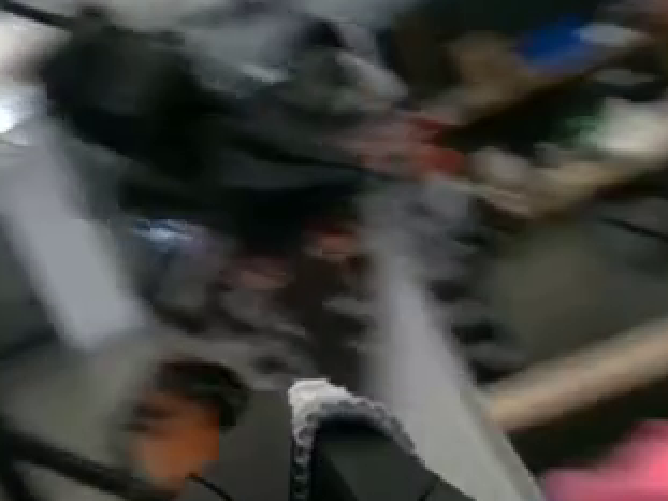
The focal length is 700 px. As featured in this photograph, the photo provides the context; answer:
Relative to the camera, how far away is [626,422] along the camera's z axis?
0.693 meters

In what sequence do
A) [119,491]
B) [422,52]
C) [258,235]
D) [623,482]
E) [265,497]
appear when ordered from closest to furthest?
[265,497] < [258,235] < [623,482] < [119,491] < [422,52]

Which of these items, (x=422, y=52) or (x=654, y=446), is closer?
(x=654, y=446)

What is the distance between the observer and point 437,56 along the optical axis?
4.083 meters

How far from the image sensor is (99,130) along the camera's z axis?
1.284 ft

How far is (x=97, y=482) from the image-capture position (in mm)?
671

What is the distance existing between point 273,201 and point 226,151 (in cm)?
4.1

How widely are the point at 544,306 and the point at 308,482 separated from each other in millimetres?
3489

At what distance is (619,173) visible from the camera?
87.85 inches

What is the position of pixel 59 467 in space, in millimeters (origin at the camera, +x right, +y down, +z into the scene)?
(-283, 224, 669)

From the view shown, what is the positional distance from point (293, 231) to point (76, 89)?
0.494 feet

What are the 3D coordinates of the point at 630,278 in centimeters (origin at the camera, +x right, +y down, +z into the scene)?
(130.4, 13.4, 335.7)

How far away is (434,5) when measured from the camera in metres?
4.113

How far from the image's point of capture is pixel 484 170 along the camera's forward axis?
2826 mm

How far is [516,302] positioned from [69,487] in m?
3.160

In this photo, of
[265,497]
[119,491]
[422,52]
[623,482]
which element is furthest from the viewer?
[422,52]

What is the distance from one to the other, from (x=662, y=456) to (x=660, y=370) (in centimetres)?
16.3

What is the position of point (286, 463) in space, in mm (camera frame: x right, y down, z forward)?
(-6, 24, 78)

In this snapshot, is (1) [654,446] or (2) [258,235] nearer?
(2) [258,235]

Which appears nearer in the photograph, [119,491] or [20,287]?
[119,491]

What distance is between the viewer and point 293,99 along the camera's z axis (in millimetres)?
383

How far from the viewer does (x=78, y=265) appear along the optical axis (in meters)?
4.522

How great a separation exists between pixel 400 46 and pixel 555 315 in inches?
70.61
